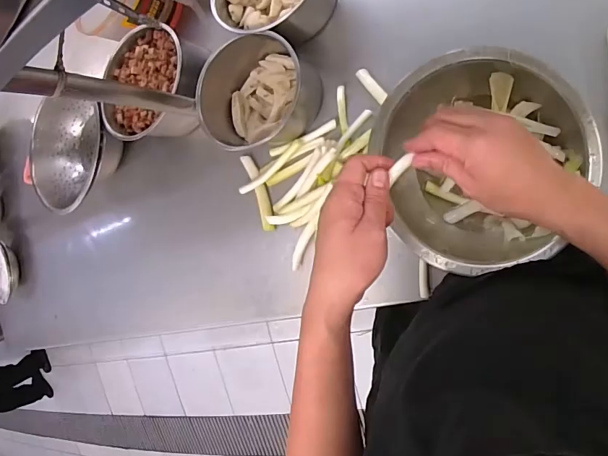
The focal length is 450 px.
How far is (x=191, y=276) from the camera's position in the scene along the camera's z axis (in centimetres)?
155.9

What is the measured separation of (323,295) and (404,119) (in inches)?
11.28

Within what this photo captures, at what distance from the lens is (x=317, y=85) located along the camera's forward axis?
24.55 inches

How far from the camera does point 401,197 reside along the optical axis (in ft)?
1.80

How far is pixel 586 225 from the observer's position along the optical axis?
315 millimetres

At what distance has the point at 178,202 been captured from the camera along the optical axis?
107.6cm

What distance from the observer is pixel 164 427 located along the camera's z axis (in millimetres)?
2094

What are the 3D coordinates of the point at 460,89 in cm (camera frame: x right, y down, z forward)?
(18.9, -18.2, 52.8)

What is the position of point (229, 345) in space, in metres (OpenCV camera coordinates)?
(-0.332, 0.477, 1.827)

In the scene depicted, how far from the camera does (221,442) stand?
1915 mm

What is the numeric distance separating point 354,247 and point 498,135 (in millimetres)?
147

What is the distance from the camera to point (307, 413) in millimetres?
380

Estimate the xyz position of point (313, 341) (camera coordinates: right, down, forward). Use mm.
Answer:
(7, 96, 376)

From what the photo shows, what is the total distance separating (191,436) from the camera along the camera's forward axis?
79.16 inches
